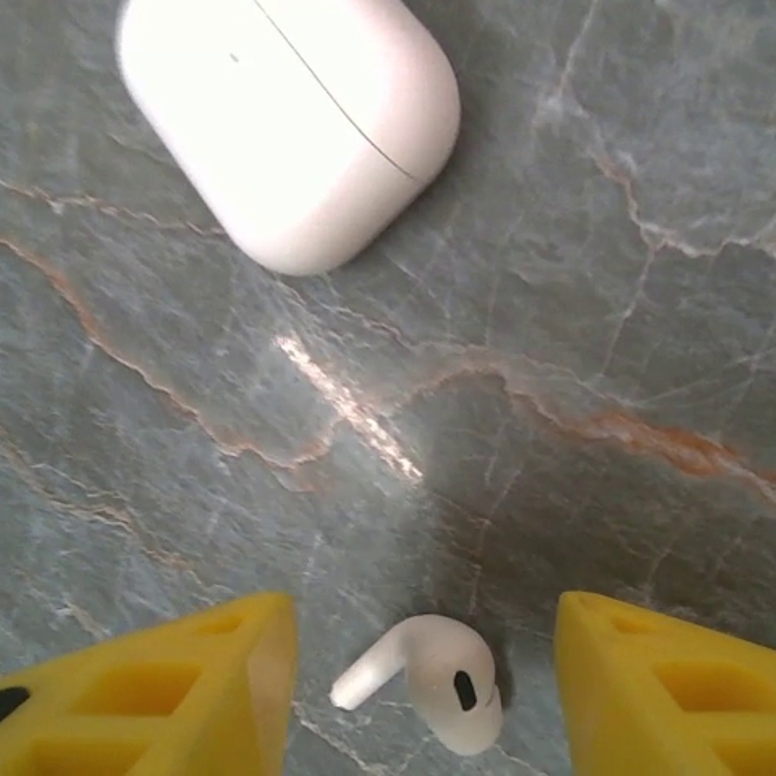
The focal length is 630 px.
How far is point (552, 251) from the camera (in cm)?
9.9
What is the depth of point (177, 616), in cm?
13.5
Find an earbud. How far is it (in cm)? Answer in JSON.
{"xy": [447, 662], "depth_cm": 10.0}
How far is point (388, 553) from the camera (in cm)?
11.4
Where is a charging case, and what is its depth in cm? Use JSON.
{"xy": [307, 113], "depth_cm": 9.2}
